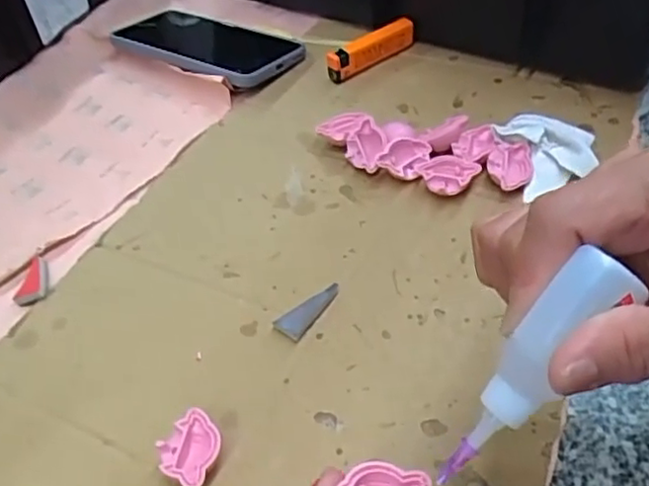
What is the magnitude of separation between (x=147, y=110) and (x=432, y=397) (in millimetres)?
321

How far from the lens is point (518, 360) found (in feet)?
0.68

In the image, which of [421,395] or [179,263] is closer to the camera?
[421,395]

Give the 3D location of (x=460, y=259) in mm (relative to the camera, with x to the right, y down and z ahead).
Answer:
(79, 9, 377)

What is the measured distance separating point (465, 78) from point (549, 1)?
0.271 feet

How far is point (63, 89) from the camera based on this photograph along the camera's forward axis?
1.737ft

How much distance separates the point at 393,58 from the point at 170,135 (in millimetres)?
189

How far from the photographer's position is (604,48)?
45.6 centimetres

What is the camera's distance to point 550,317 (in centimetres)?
20.1

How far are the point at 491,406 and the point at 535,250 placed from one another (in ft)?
0.17

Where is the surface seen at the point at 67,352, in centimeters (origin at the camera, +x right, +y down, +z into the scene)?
(-13.8, 5.8, 35.1)

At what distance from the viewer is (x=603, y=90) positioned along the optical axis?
1.572ft

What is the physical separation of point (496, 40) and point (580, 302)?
0.36 metres

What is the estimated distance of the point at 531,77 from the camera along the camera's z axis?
1.636 feet

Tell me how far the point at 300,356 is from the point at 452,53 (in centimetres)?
30.6

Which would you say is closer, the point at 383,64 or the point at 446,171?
the point at 446,171

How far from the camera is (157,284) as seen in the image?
0.38m

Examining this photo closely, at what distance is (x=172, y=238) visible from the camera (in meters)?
0.40

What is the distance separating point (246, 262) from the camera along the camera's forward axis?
0.39 metres

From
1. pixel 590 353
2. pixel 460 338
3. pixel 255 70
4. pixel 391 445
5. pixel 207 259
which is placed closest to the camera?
pixel 590 353

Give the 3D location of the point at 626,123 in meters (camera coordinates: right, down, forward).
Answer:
(0.213, -0.084, 0.459)

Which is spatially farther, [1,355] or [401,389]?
[1,355]

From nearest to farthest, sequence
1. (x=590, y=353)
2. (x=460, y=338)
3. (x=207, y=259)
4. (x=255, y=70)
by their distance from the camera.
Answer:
1. (x=590, y=353)
2. (x=460, y=338)
3. (x=207, y=259)
4. (x=255, y=70)
